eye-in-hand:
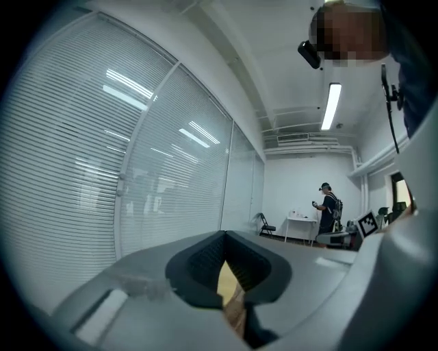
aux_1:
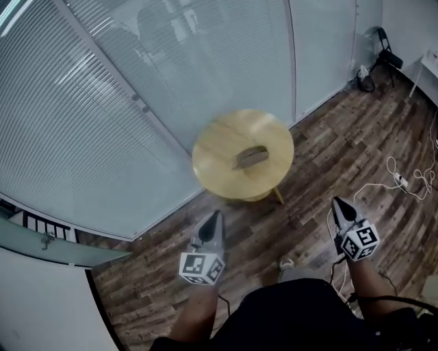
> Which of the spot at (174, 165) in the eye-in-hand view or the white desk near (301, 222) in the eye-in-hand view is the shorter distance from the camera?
The spot at (174, 165) in the eye-in-hand view.
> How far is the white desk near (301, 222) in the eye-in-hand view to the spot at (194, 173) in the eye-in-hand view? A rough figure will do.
3.2 m.
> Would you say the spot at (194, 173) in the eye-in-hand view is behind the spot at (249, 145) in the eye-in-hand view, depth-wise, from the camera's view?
No.
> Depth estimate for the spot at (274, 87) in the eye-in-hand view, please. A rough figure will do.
1.7 m.
